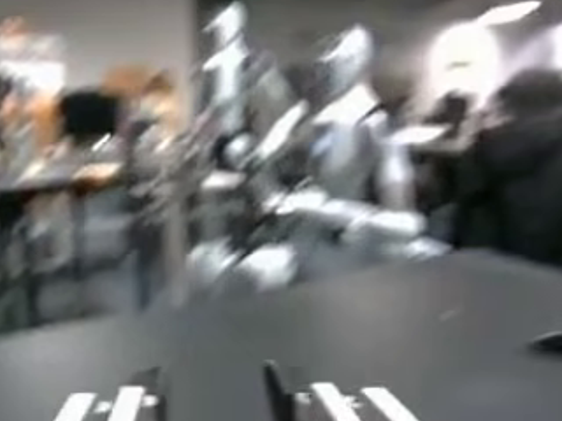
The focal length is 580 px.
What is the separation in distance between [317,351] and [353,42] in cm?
168.7

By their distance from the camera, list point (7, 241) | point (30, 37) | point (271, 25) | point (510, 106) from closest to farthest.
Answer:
point (510, 106) → point (7, 241) → point (30, 37) → point (271, 25)

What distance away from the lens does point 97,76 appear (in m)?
6.90

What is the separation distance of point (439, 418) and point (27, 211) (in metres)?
2.05

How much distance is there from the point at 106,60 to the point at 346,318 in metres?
6.92

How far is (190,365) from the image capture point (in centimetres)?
52.6

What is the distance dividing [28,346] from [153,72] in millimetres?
7103

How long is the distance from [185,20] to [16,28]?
209.1 cm

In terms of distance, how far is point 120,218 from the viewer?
4.22 m

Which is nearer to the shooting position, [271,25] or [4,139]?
[4,139]

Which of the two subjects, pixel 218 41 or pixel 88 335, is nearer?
pixel 88 335

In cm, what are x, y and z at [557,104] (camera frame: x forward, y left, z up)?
(235.7, -102.4, 39.4)

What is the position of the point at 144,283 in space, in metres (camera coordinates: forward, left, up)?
(2.524, 0.614, -0.327)

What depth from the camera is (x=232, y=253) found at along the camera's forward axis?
3.00m

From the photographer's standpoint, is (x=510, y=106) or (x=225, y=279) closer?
(x=510, y=106)

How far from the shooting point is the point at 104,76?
6950mm

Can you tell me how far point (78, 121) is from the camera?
3.76 m

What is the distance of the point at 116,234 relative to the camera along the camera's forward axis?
4053 mm

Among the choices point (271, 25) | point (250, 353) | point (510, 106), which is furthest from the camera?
point (271, 25)

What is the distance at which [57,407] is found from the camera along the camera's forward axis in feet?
1.44

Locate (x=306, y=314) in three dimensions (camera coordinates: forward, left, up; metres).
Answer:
(0.667, -0.027, -0.120)

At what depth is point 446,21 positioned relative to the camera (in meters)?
7.31

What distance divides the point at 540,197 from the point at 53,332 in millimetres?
2056
